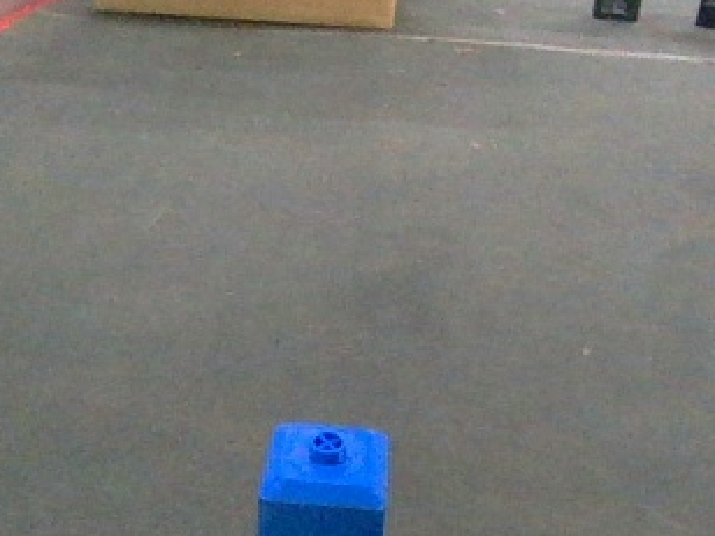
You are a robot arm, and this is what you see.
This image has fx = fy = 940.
The estimated depth of point x=96, y=335 from the camera is 55.0 cm.
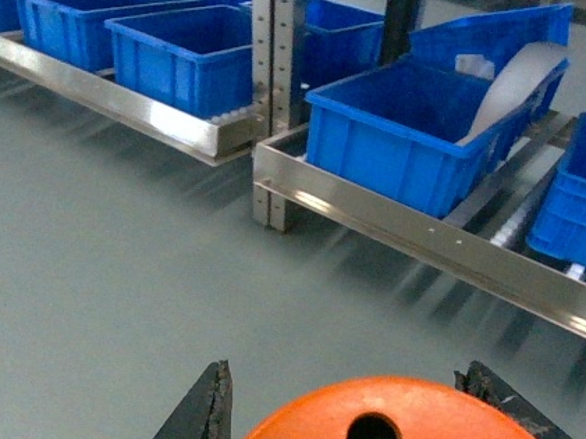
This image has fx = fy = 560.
The estimated depth of point x=0, y=28 from the camera is 184.2 cm.
